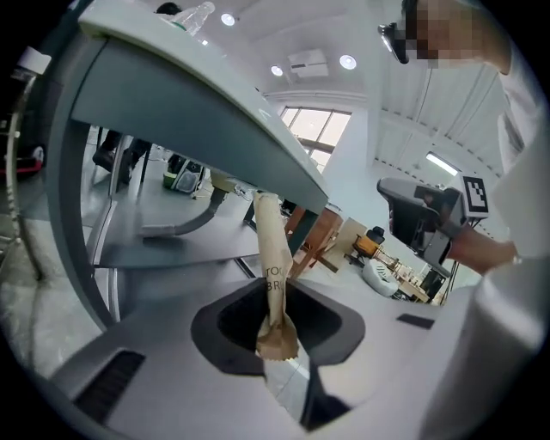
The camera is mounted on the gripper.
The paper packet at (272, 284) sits 0.096 metres from the camera.
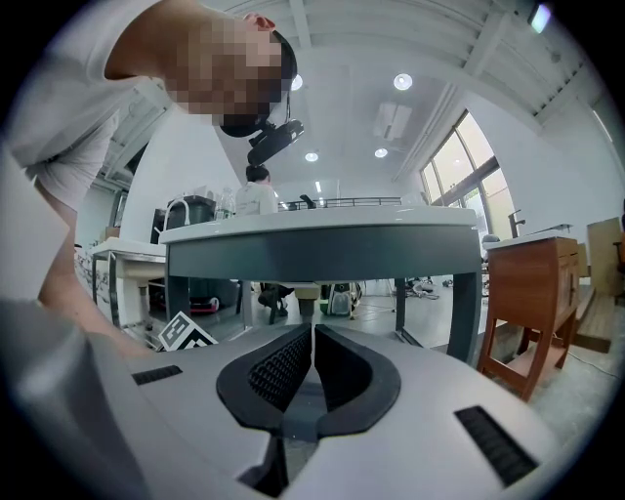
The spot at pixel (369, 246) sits 0.201 metres from the camera.
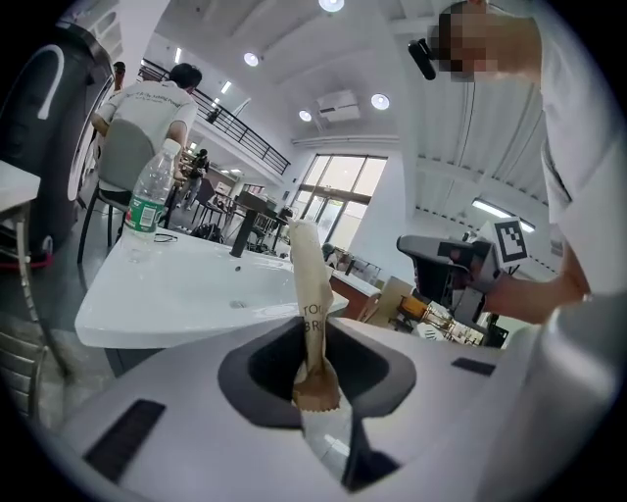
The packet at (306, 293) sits 0.104 metres from the camera.
